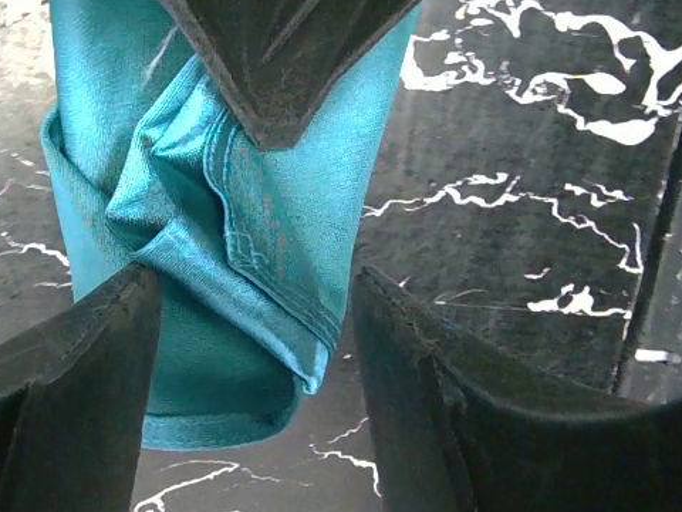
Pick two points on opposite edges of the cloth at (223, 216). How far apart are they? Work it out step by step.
Physical span ≈ 8.5 cm
Endpoints: (51, 176), (351, 247)
Span in pixels = √((351 - 51)² + (247 - 176)²) = 308 px
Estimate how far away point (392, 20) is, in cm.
13.6
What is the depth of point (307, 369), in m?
0.166
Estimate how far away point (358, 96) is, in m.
0.175
